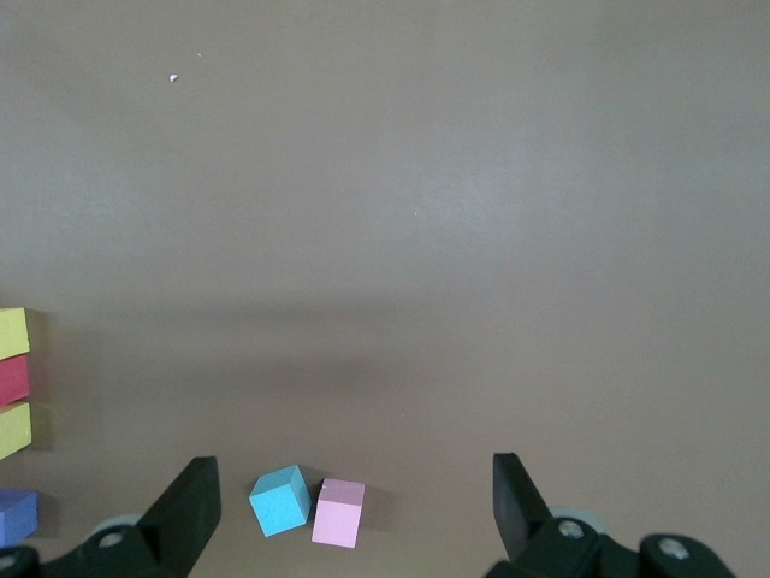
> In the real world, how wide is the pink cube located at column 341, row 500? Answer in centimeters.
Around 5.9 centimeters across.
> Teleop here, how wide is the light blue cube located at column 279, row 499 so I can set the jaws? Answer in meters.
I'd estimate 0.074 meters.
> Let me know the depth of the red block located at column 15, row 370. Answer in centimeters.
Roughly 63.8 centimeters.
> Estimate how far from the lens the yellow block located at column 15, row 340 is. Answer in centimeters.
Roughly 63.4 centimeters.
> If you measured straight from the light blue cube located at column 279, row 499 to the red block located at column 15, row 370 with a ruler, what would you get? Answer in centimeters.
That's roughly 40.8 centimeters.
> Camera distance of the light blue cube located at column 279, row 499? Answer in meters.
Its depth is about 0.612 meters.
